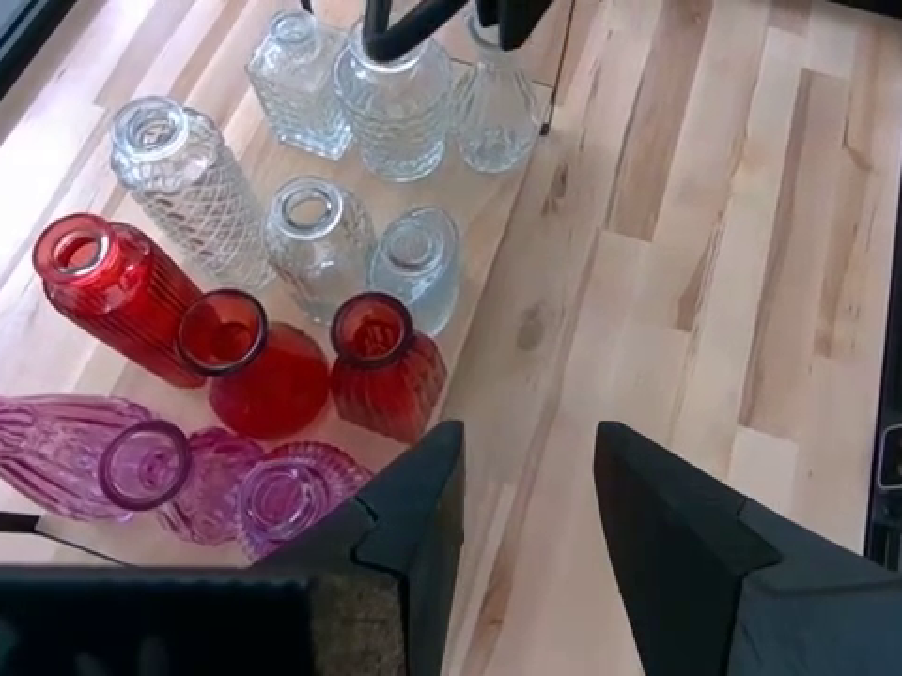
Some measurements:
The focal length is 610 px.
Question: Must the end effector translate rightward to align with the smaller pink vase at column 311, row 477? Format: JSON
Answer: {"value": false}

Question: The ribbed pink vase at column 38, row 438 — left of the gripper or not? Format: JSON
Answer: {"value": true}

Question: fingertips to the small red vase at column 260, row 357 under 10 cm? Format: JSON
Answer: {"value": false}

